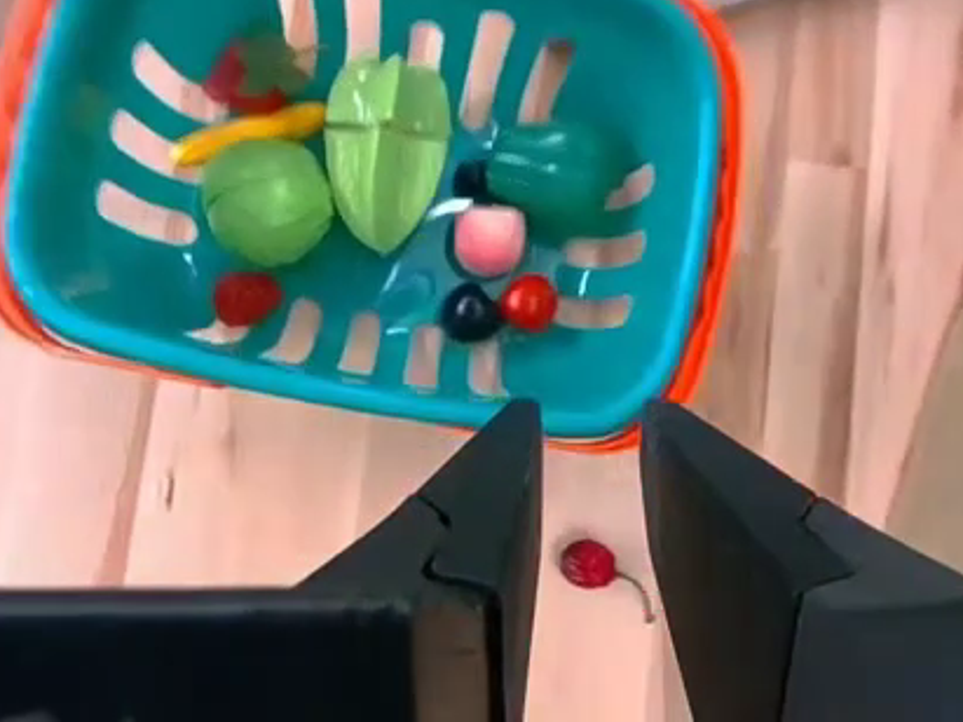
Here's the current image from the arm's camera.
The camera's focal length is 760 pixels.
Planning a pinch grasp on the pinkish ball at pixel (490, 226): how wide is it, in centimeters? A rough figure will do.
Close to 3 cm.
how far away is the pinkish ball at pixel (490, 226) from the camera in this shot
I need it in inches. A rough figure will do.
Looks like 12 in.
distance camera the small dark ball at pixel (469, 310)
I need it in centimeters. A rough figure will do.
About 32 cm from the camera.
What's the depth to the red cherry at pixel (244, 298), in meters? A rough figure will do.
About 0.30 m from the camera.
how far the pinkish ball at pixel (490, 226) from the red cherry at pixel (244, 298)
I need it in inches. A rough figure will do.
Roughly 4 in in a straight line.
